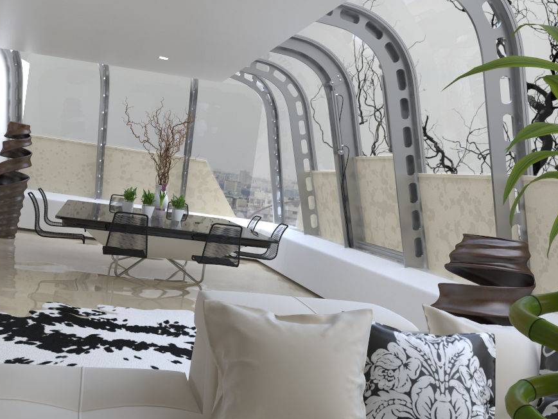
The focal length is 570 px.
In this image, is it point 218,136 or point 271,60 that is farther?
point 218,136

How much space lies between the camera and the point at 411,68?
19.3 feet

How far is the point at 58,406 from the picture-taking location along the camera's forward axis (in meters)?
2.02

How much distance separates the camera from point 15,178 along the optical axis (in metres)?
9.19

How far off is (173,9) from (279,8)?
112 cm

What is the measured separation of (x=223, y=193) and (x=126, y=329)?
613 centimetres

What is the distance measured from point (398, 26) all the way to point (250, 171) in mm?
5420

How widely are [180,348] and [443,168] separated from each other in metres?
3.09

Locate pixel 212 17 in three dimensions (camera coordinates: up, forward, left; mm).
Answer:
(1848, 5490, 642)

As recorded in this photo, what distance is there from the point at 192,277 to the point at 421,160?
3321 millimetres

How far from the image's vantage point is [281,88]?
872cm

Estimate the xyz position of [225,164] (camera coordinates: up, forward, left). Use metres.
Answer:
(0.83, 10.61, 0.99)

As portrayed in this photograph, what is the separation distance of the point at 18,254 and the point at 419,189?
534 cm

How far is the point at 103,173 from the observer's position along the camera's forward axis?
10.5 m

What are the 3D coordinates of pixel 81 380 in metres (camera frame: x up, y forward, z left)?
(-0.68, 2.24, 0.78)

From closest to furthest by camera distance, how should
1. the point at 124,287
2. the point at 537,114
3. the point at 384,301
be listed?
1. the point at 537,114
2. the point at 384,301
3. the point at 124,287

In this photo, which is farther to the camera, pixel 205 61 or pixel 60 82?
pixel 60 82

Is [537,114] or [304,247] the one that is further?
[304,247]

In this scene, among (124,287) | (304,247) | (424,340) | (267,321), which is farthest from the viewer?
(304,247)

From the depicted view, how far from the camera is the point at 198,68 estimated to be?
8092 mm

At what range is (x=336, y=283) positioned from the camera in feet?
23.2

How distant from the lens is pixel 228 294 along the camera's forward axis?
2.50 metres

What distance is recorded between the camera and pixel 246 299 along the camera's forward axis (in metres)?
2.44
